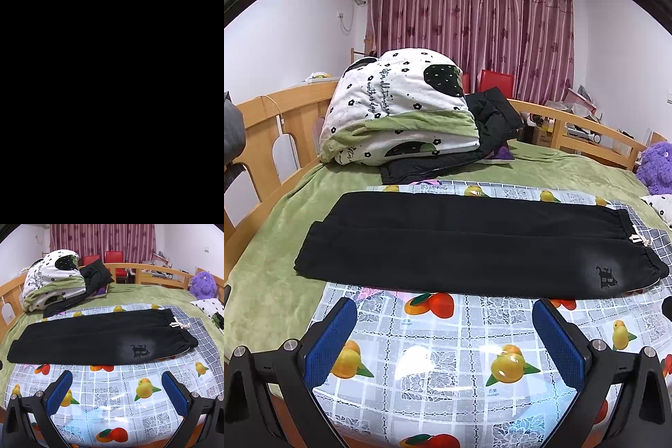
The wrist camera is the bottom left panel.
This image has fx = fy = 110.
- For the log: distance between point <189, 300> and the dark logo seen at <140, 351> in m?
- 0.949 m
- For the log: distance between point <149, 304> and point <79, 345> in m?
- 0.527 m
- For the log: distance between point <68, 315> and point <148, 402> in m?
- 0.618 m
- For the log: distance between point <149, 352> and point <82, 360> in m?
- 0.246 m
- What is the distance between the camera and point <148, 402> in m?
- 0.245 m
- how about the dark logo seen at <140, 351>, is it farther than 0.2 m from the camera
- Yep
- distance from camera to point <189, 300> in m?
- 0.839 m
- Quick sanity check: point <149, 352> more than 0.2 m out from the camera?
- Yep
